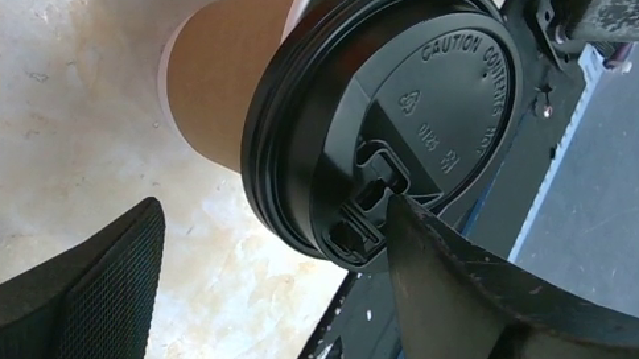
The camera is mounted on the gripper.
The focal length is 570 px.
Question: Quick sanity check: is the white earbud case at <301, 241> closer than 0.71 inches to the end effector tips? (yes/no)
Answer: White earbud case not found.

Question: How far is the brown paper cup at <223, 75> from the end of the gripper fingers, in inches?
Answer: 1.7

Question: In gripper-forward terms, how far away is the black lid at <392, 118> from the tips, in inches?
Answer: 0.6

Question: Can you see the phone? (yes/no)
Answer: No.

